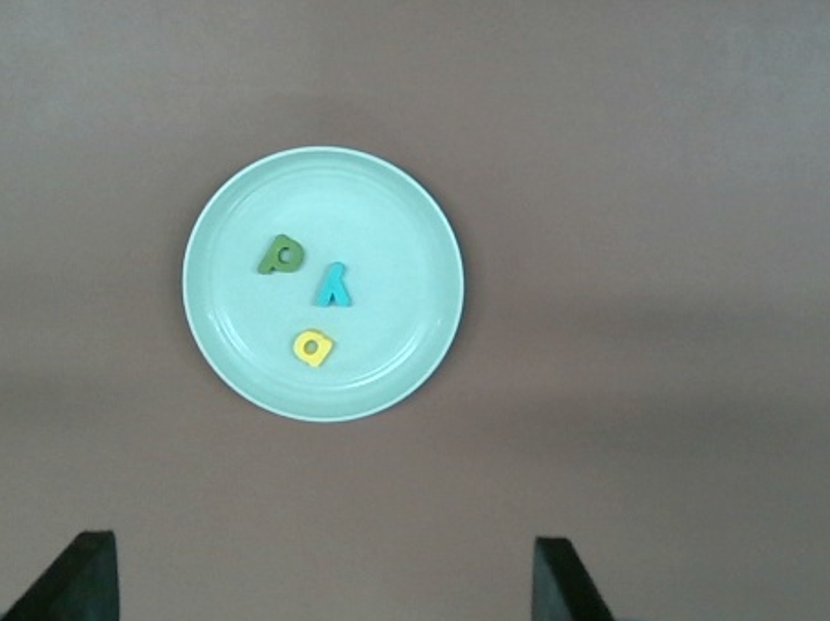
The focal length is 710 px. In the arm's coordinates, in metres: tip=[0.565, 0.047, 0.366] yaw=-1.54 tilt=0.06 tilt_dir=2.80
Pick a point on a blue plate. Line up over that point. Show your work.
Blue plate: at (356, 213)
Where the gripper would land: (369, 290)
Offset right in the picture ≈ -0.008 m
Offset up in the picture ≈ 0.056 m
Picture right, in the arm's axes = (cos(yaw), sin(yaw)) = (cos(-1.54), sin(-1.54)) = (0.031, -1.000)
Picture up, in the arm's axes = (-sin(yaw), cos(yaw)) = (1.000, 0.031)
Move = offset right × picture right + offset up × picture up = -0.008 × (0.031, -1.000) + 0.056 × (1.000, 0.031) = (0.056, 0.010) m
New position = tip + move = (0.565, 0.047) + (0.056, 0.010) = (0.621, 0.057) m
Length of the move = √(0.056² + 0.010²) = 0.057 m
Lined up before the move (within 0.02 m)? 0.057 ≥ 0.02, so no
